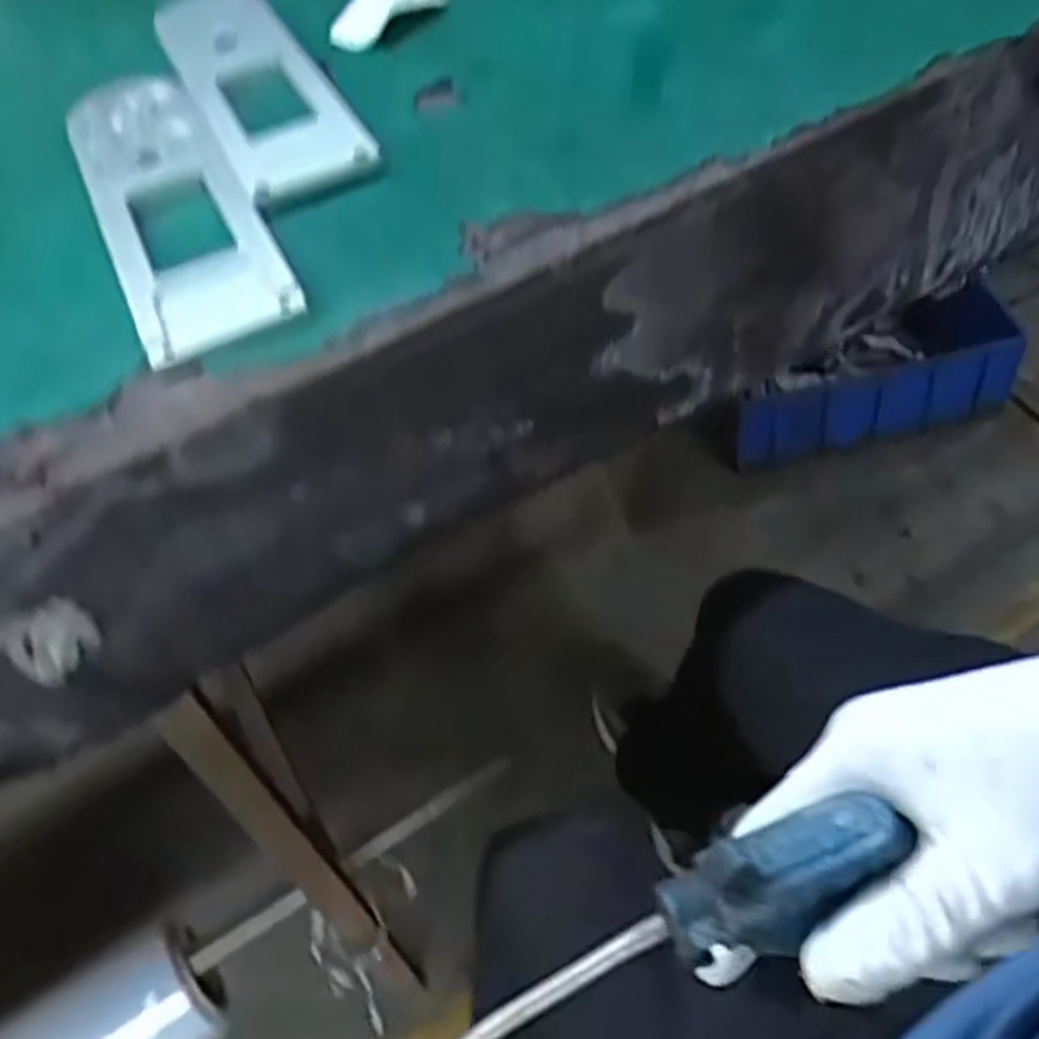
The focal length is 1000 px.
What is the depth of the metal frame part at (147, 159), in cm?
57.8
